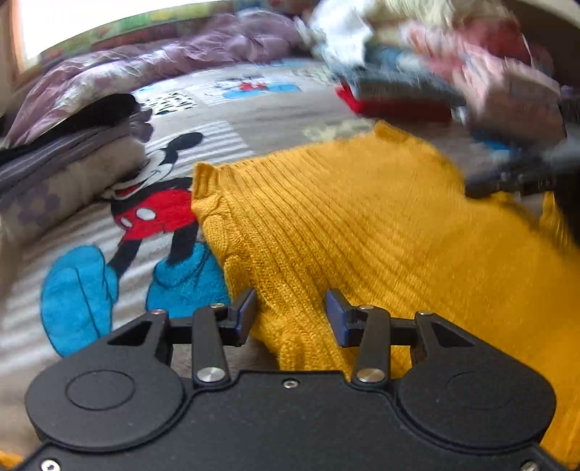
Calculate the distance from the point at 477,141 to the point at 132,328. Use m. Use a full sentence. In the real scene, the point at 477,141 and the point at 132,328 are separated by 0.531 meters, point to point.
the point at 182,111 further from lens than the Mickey Mouse blanket near 152,213
Answer yes or no. (Use "not visible" if it's out of view.) yes
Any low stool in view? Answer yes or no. no
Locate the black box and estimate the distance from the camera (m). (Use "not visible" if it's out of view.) not visible
